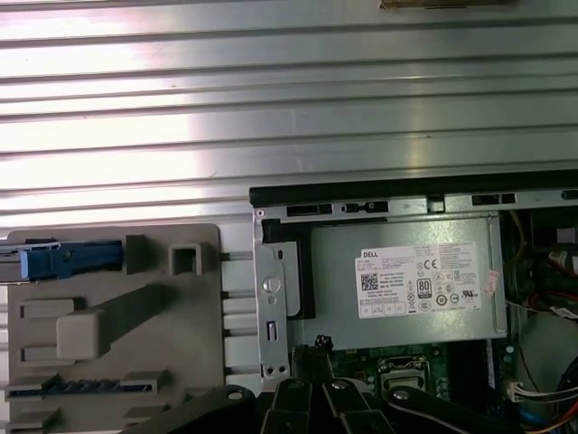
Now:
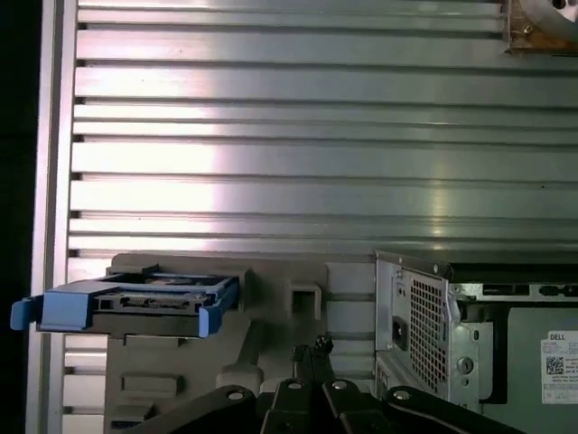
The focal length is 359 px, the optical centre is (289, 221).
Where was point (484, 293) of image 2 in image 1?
[288, 215]
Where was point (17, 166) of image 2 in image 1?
out of view
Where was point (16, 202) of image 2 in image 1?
out of view
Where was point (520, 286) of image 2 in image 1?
[323, 205]
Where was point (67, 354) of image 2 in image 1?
out of view
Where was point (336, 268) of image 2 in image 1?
[230, 228]
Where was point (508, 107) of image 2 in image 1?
[388, 60]
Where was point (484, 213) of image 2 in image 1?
[371, 165]
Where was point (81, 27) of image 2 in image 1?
out of view
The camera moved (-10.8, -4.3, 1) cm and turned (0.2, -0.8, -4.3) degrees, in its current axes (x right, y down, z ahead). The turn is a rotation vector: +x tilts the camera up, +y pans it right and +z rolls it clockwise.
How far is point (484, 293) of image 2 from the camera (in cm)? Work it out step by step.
Match in image 1: (288, 215)
Lens distortion: small
With the camera's turn undone = (288, 215) rotated by (-0.2, 0.8, 4.3) degrees = (293, 216)
Disparity in x = 293 − 484 = -191 px
Pixels from centre = 293 − 289 = 4 px
Depth = (focal length × move right − pixels from centre × move ahead) / disparity = (359 × (-10.8) − 4 × 1) / (-191) = (-3877.2 − 4) / (-191) = -3881.2 / (-191) = 20.3 cm
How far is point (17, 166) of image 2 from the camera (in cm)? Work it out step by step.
Match in image 1: out of view, so can't triangulate
Depth ≈ 116.6 cm
